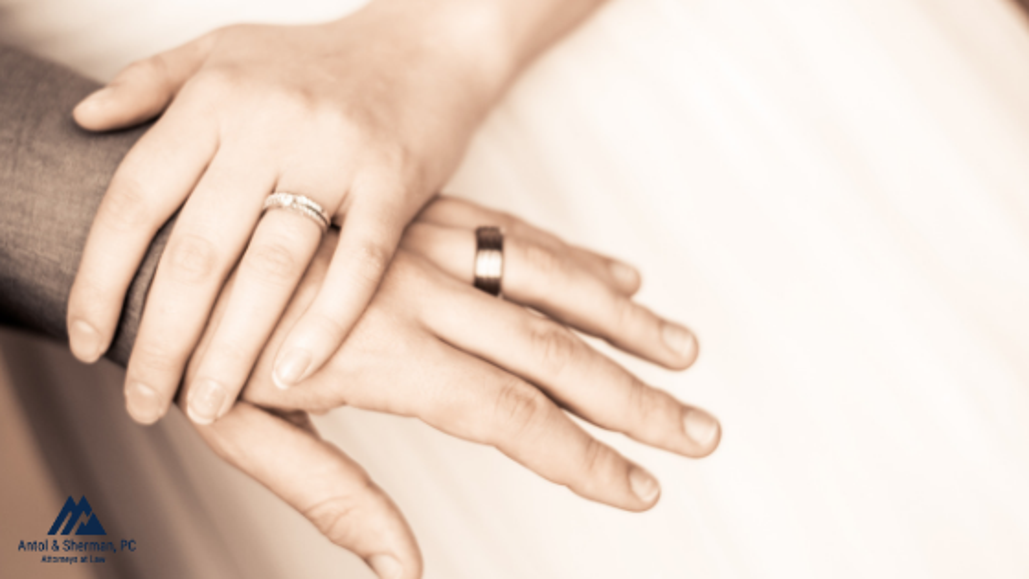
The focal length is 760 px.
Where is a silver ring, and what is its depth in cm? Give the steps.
Location: (489, 260)
Edges: (489, 228), (491, 295)
Apparent size = √((491 − 489)² + (295 − 228)²) = 67 px
Physical size ≈ 2.1 cm
Distance = focal length × physical size ÷ apparent size = 760 × 2.1 ÷ 67 = 23.8 cm
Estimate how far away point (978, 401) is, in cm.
24.1
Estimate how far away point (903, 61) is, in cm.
27.9
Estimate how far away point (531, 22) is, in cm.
27.5
